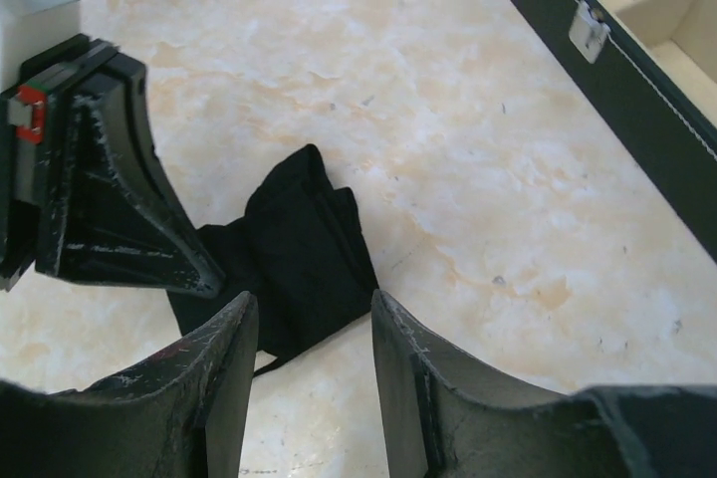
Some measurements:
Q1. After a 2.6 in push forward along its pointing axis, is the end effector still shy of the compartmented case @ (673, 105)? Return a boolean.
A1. true

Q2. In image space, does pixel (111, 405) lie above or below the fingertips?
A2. Pixel (111, 405) appears below the fingertips in the 2D image.

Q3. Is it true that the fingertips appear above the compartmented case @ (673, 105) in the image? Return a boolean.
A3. False.

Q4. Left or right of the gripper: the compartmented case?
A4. Pretty sure it's right.

